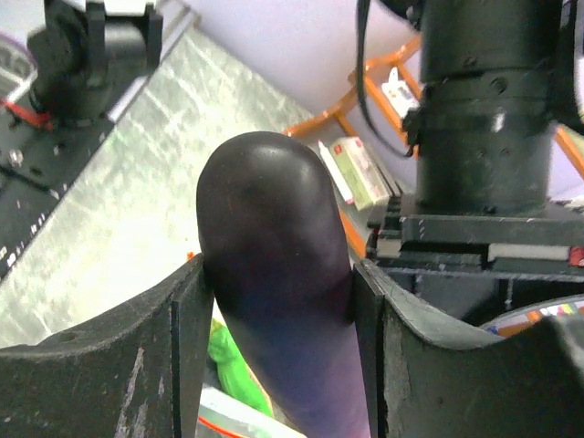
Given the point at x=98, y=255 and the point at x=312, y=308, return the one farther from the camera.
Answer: the point at x=98, y=255
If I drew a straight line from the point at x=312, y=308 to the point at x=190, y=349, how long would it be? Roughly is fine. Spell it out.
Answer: four centimetres
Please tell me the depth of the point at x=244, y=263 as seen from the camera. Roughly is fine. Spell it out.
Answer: twelve centimetres
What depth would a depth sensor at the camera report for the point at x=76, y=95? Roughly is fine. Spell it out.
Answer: thirty-six centimetres
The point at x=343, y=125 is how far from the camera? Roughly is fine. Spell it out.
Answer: sixty-five centimetres
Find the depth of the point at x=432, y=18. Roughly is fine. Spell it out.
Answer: sixteen centimetres
